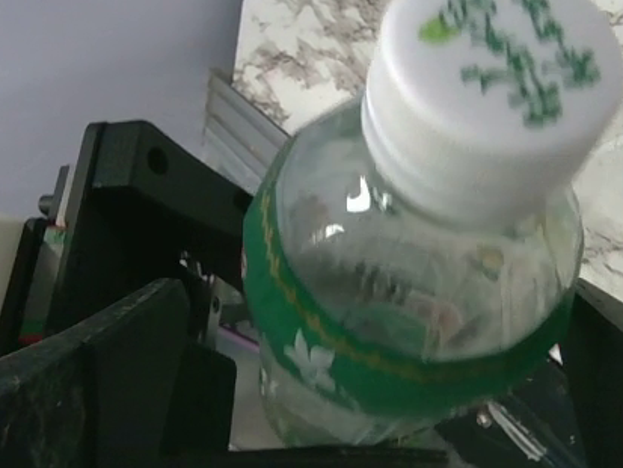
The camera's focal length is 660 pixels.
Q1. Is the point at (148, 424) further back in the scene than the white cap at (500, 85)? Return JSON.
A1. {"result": true}

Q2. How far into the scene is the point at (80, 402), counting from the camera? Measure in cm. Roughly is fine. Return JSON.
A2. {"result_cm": 10}

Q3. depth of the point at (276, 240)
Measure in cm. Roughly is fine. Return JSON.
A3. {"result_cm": 11}

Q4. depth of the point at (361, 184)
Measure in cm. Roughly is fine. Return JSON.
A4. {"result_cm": 10}

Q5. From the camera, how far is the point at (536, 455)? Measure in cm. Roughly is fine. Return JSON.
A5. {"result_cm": 43}

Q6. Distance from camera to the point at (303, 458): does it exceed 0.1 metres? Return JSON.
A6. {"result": true}

